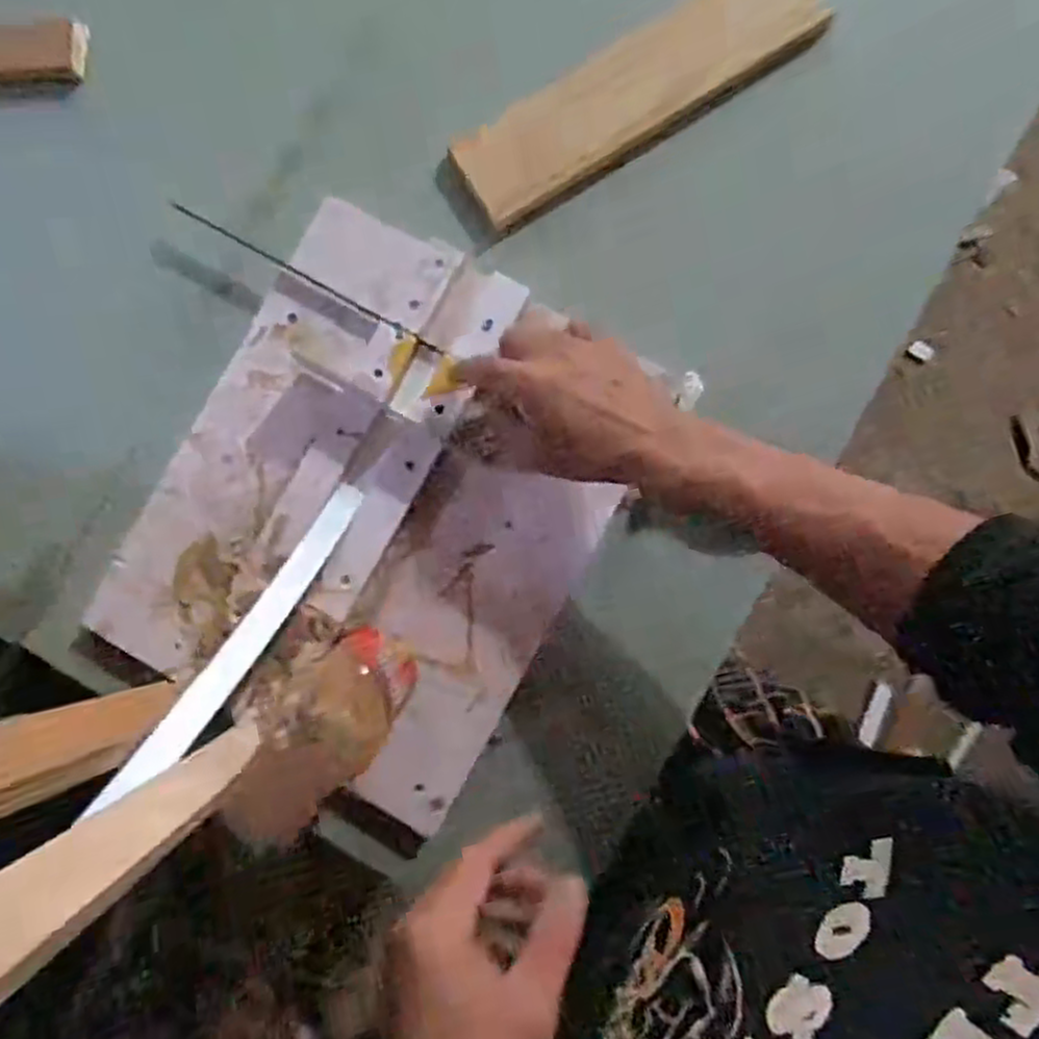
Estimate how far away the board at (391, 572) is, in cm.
55.9
